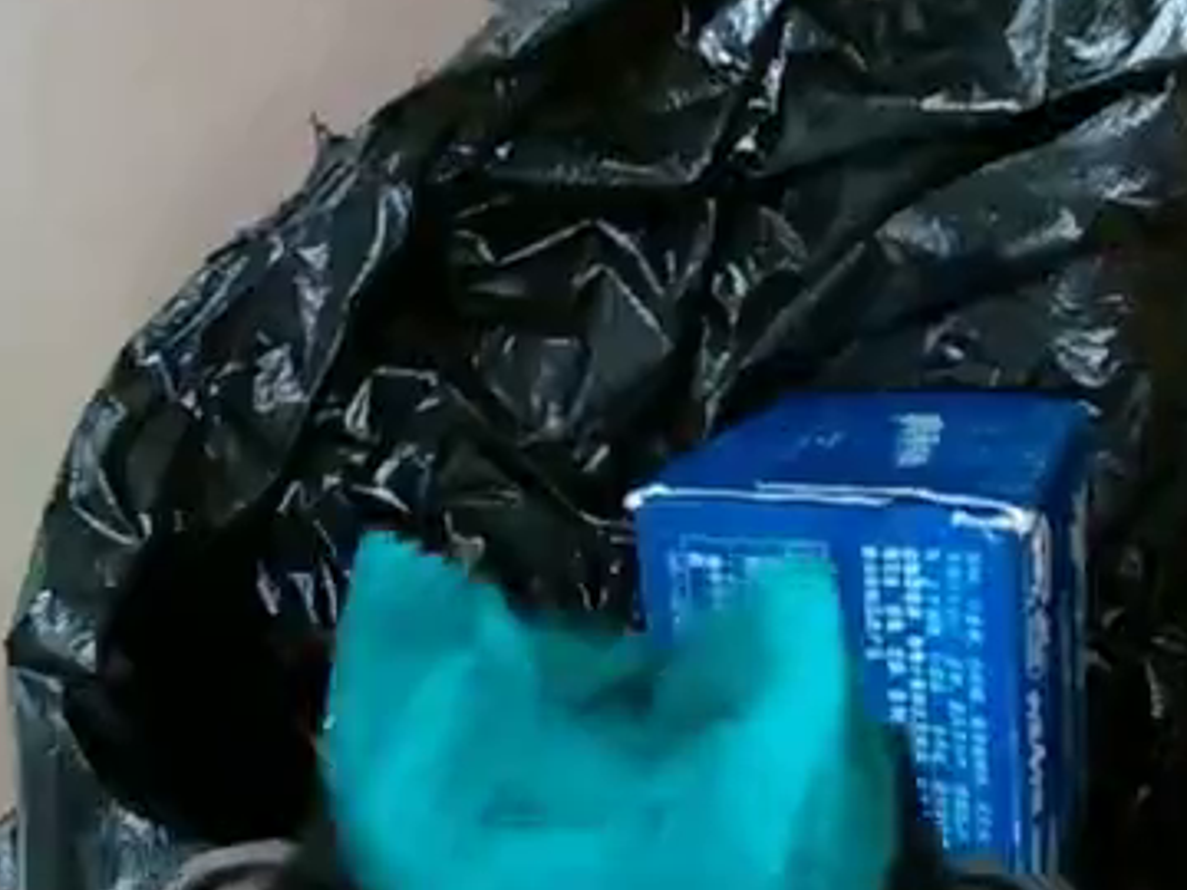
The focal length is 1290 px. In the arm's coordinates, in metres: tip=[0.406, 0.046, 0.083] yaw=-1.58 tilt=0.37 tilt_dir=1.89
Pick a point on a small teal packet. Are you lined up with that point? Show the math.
Small teal packet: at (591, 829)
Spot straight below the gripper: (643, 779)
Error right in the picture ≈ 0.011 m, ignoring height (the point only appears left of the landing spot because of the viewpoint)
Error up in the picture ≈ 0.018 m, ignoring height (the point only appears below the landing spot because of the viewpoint)
Picture right, in the arm's axes = (cos(yaw), sin(yaw)) = (cos(-1.58), sin(-1.58)) = (-0.009, -1.000)
Picture up, in the arm's axes = (-sin(yaw), cos(yaw)) = (1.000, -0.009)
Move = error right * picture right + error up * picture up = 0.011 * (-0.009, -1.000) + 0.018 * (1.000, -0.009) = (0.018, -0.011) m
New position = tip + move = (0.406, 0.046) + (0.018, -0.011) = (0.424, 0.035) m
Length of the move = sqrt(0.018^2 + (-0.011)^2) = 0.021 m
Lined up (within 0.02 m)? 0.021 >= 0.02, so no
